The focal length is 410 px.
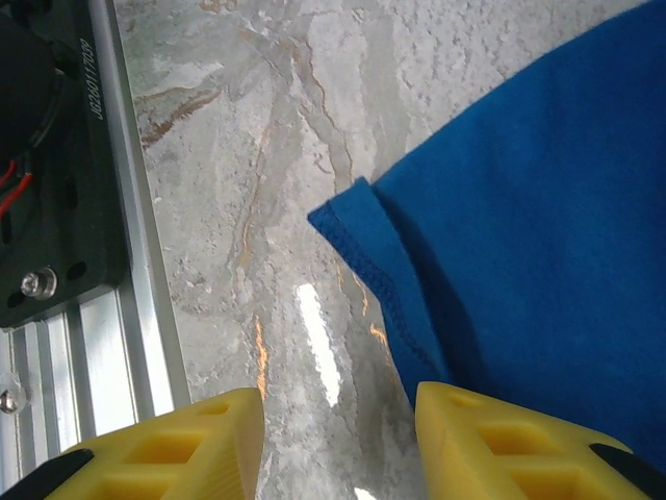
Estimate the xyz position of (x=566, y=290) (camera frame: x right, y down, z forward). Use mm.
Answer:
(61, 10, 107)

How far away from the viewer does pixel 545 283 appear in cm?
10.9

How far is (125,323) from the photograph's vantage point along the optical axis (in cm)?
16.2

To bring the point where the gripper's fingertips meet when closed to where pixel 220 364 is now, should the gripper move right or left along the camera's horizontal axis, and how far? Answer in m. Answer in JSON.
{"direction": "left", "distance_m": 0.042}

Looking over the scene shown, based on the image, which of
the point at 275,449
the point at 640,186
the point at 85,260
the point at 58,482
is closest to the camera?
the point at 58,482

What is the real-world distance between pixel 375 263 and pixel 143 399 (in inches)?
4.09

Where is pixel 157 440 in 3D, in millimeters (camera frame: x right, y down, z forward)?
(-31, 33, 71)

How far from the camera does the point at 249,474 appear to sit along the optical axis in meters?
0.082

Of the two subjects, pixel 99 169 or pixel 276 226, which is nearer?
pixel 276 226

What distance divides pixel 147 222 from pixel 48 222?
4.7cm

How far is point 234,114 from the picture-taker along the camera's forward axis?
16.0 centimetres

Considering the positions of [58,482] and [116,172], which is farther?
[116,172]

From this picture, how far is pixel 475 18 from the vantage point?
0.133 metres

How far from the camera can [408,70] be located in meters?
0.138

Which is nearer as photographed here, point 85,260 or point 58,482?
point 58,482

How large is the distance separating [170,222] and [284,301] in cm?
6.1

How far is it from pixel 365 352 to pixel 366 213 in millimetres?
43

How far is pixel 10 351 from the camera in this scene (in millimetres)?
179

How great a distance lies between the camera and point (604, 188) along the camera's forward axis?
0.107m

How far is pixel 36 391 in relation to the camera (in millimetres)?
170

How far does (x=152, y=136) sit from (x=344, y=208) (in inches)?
3.88

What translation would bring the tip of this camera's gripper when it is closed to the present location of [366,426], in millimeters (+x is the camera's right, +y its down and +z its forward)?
(9, 18, 29)

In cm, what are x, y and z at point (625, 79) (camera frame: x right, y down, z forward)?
(7.9, -4.6, 10.8)

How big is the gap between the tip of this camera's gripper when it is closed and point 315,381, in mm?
38

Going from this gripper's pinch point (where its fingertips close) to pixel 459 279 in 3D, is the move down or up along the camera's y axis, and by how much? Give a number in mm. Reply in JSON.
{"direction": "up", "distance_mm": 27}

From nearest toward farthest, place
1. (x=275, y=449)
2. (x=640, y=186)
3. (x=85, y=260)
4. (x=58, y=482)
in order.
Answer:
(x=58, y=482) → (x=640, y=186) → (x=275, y=449) → (x=85, y=260)

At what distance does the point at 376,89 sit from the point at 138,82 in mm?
112
